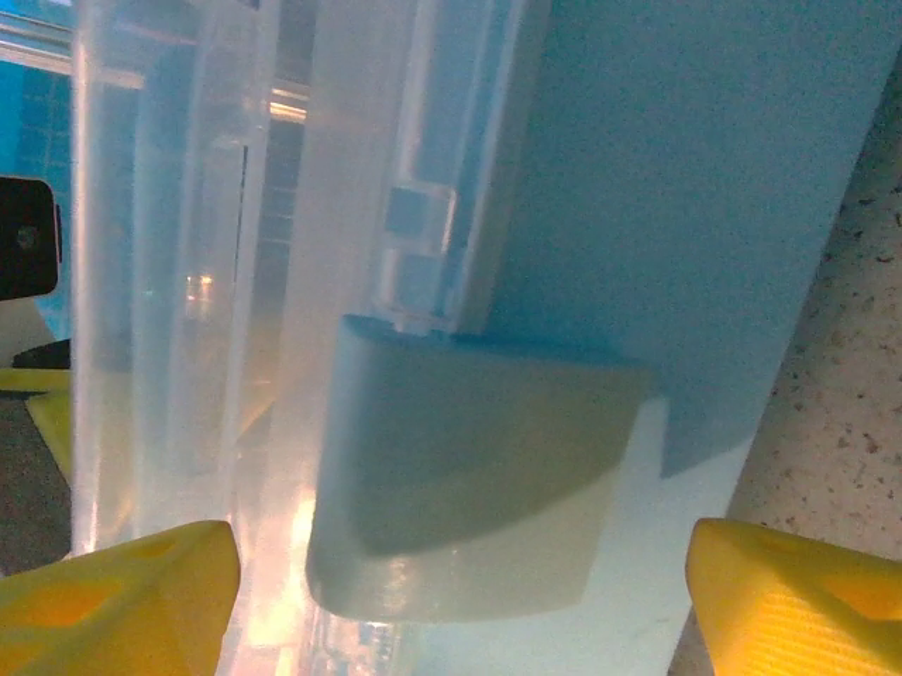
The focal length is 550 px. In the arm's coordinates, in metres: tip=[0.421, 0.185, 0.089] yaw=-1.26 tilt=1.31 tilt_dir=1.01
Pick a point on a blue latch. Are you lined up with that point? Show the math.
Blue latch: pixel (465, 479)
Going straight down, the gripper lands at: (461, 548)
Offset right in the picture ~ 0.016 m
Offset up in the picture ~ 0.010 m
Picture right, in the arm's axes = (cos(yaw), sin(yaw)) = (cos(-1.26), sin(-1.26)) = (0.306, -0.952)
Picture up, in the arm's axes = (-sin(yaw), cos(yaw)) = (0.952, 0.306)
Move = offset right * picture right + offset up * picture up = 0.016 * (0.306, -0.952) + 0.010 * (0.952, 0.306) = (0.014, -0.012) m
Goal = tip + move = (0.421, 0.185) + (0.014, -0.012) = (0.435, 0.173) m
Length of the move = sqrt(0.014**2 + (-0.012)**2) = 0.018 m
Lined up (within 0.02 m)? 0.018 < 0.02, so yes
